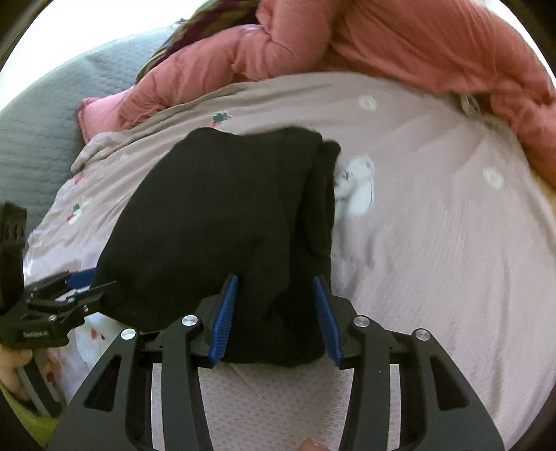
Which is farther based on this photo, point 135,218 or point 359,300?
point 135,218

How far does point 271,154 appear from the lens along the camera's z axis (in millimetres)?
171

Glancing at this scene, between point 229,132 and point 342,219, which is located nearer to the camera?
point 342,219

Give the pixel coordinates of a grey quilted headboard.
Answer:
(38, 132)

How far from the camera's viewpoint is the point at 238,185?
0.152 m

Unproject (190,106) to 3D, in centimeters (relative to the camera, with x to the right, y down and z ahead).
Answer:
(-22.1, -31.3, 45.2)

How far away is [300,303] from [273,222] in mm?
50

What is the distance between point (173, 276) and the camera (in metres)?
0.116

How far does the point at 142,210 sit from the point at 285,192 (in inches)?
4.67

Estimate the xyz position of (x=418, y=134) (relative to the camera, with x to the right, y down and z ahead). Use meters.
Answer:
(0.194, -0.128, 0.223)

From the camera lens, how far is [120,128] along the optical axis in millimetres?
521

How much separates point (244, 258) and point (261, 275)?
14 millimetres

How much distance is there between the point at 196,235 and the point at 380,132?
0.860ft

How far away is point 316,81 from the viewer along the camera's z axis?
360 mm

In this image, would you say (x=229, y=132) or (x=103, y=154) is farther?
(x=103, y=154)

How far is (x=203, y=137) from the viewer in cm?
23.9

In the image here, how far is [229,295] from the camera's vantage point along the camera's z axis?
0.314 ft

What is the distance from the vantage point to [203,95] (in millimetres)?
448
